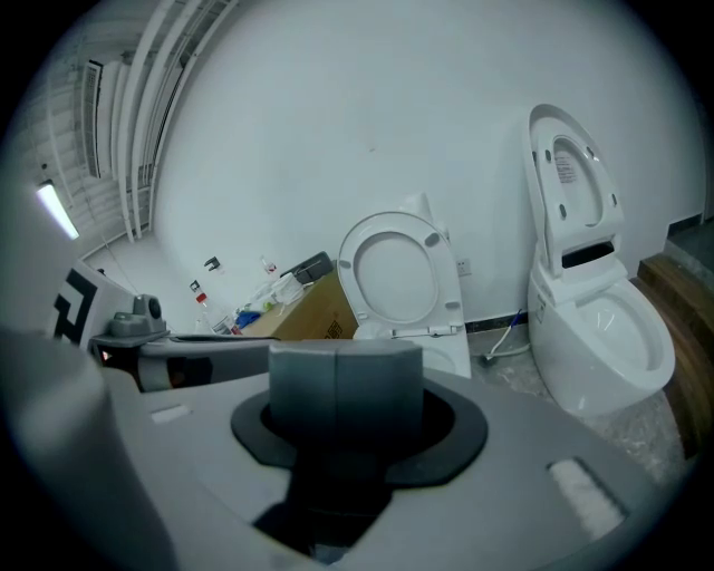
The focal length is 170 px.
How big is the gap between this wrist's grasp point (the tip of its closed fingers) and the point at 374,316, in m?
0.469

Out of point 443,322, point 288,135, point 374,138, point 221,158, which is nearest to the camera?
point 443,322

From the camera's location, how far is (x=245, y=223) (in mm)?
957

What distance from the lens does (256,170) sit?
0.737 metres

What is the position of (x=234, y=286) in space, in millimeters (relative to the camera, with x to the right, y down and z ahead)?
(-1235, 32, 1441)

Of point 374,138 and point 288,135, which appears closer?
point 374,138

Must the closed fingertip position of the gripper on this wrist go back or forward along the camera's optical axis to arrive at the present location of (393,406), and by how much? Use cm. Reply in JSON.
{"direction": "back", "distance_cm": 5.3}

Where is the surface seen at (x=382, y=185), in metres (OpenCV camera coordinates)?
(0.089, -0.392, 0.622)

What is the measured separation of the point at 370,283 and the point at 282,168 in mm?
721

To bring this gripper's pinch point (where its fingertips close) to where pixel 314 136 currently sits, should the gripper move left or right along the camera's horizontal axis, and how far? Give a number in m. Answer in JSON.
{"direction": "left", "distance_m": 0.191}

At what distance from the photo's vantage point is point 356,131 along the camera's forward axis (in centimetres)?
52.9

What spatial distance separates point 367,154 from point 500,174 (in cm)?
51.6

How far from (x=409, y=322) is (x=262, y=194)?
98.7 centimetres

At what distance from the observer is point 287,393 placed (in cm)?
5.4

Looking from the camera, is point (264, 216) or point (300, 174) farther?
point (264, 216)

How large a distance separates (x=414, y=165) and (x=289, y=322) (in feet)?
2.413

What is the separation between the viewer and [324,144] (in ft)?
1.930

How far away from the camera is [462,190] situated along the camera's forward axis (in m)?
0.536

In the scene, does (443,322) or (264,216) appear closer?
(443,322)

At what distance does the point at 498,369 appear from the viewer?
61.2 centimetres

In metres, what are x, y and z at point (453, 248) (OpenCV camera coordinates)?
(0.404, -0.150, 0.666)

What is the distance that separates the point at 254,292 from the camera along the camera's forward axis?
80.5 cm

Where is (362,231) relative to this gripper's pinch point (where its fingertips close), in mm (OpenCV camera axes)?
(13, -196, 350)

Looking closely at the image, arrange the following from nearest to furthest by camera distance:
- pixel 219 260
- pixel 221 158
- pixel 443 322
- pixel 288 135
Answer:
pixel 443 322 < pixel 288 135 < pixel 221 158 < pixel 219 260

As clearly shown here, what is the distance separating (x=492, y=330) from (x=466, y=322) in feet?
0.541

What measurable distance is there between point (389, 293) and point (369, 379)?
476mm

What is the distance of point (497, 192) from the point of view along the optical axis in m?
0.489
